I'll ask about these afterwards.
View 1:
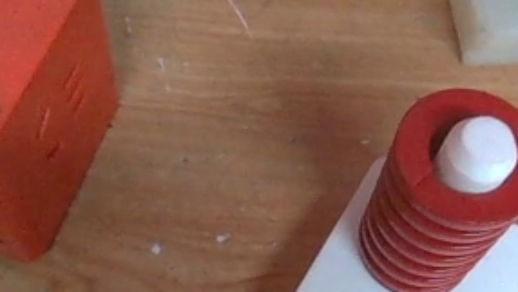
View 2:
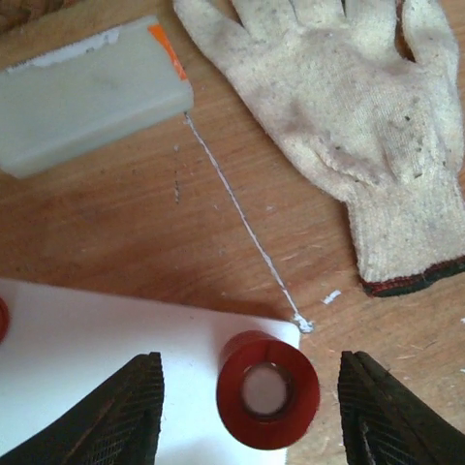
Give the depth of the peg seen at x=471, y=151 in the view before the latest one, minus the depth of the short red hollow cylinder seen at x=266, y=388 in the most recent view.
0.9 inches

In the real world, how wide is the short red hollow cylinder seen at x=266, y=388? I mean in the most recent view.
approx. 1.1 inches

